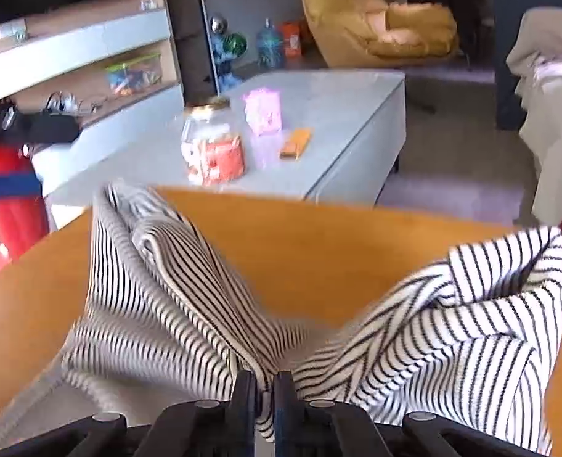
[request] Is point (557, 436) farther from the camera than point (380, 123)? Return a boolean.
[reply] False
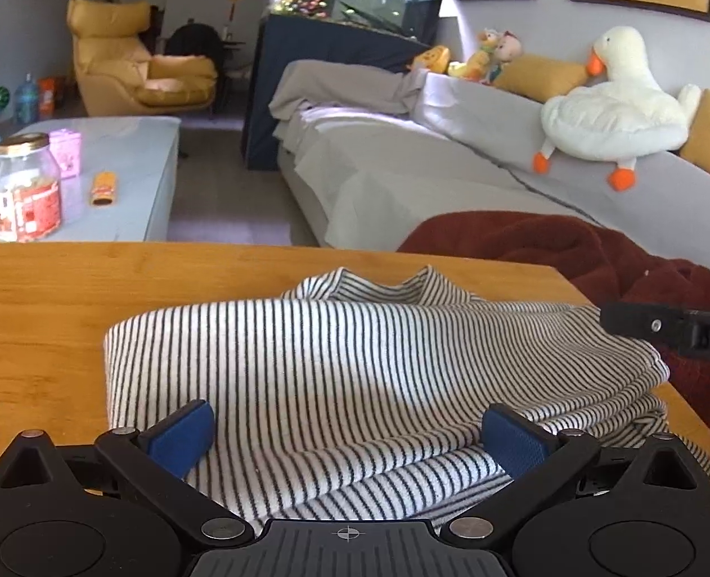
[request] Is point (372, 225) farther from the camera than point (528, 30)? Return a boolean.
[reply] False
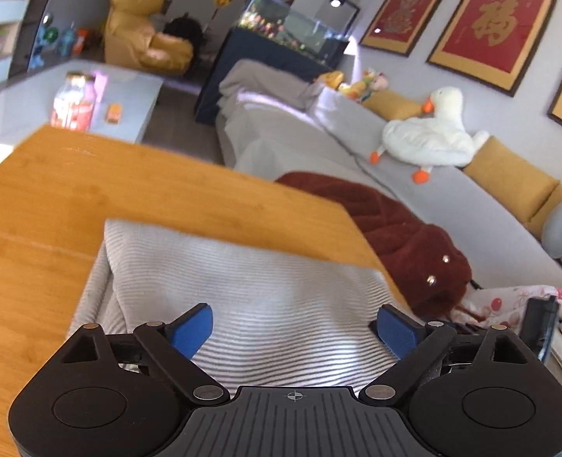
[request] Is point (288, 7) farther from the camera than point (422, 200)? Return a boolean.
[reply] True
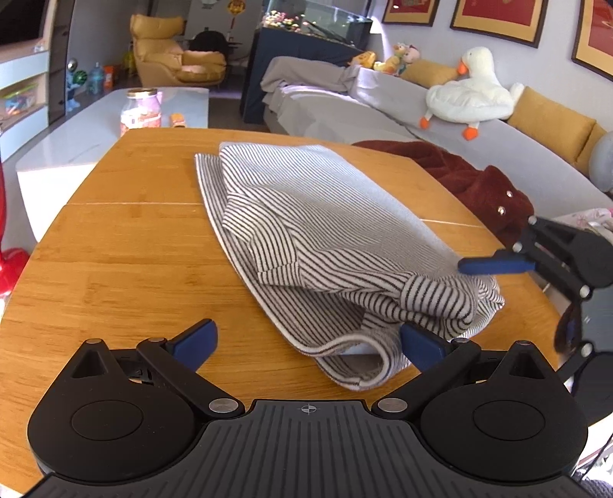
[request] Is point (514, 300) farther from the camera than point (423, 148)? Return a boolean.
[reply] False
